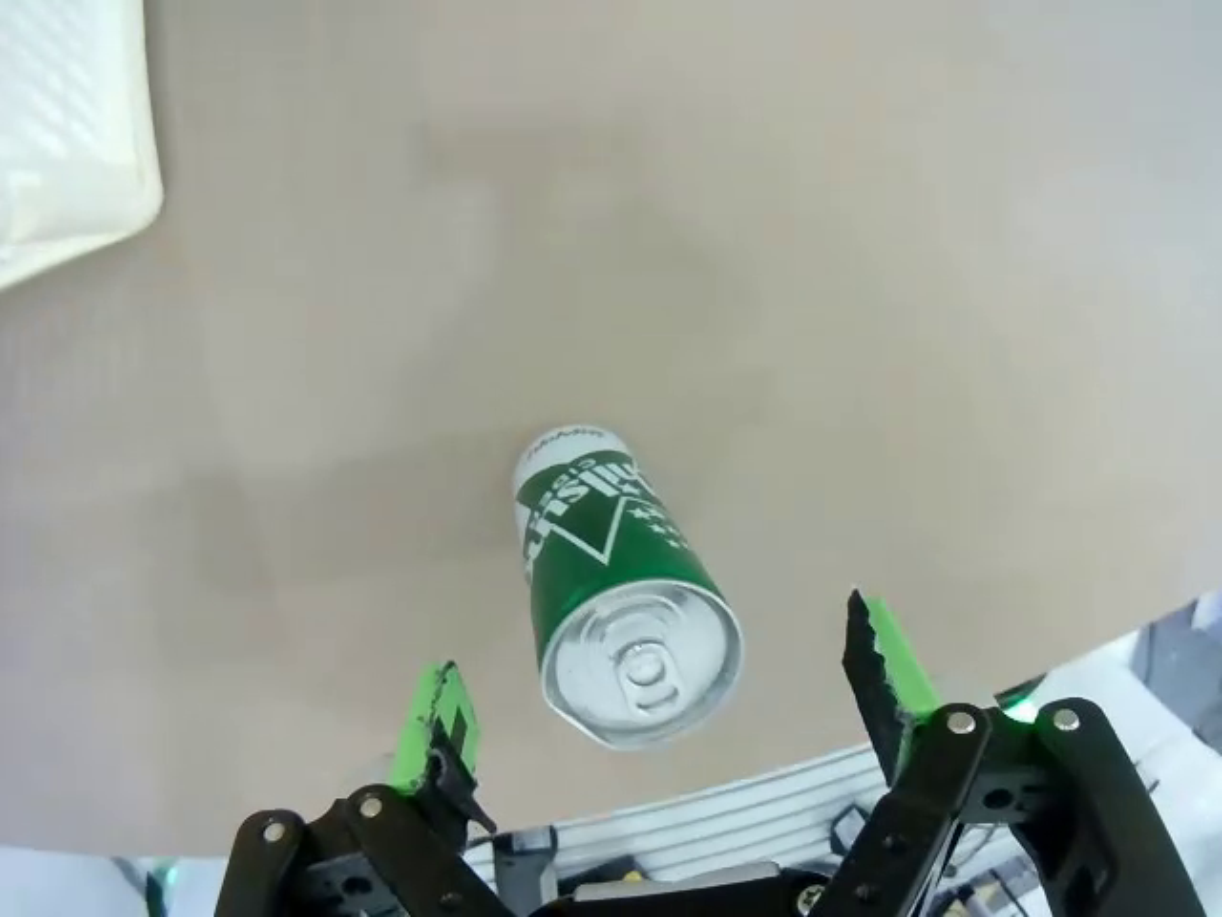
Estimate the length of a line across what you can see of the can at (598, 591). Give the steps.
True span ≈ 4.6 cm
Edge pixels: (535, 633), (682, 538)
Span in pixels = sqrt((682 - 535)^2 + (633 - 538)^2) = 175 px
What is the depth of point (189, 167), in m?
0.210
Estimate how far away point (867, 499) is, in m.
0.321
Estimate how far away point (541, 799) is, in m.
0.350
